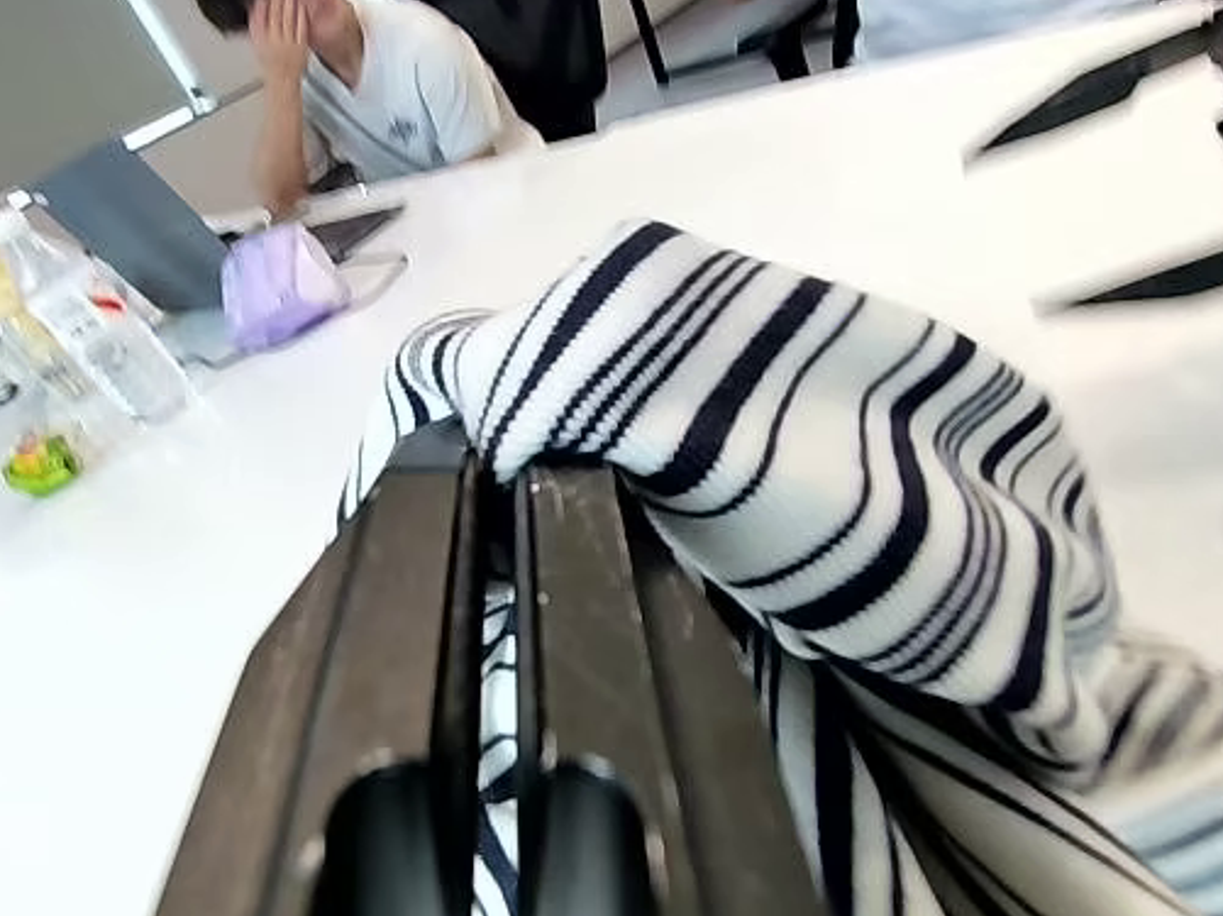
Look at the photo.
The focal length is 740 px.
Of the pair the striped cloth at [809, 458] and the laptop at [167, 221], the one farther out is the laptop.
The depth of the purple bag at [279, 279] is 719mm.
The purple bag at [279, 279] has a width of 122mm.
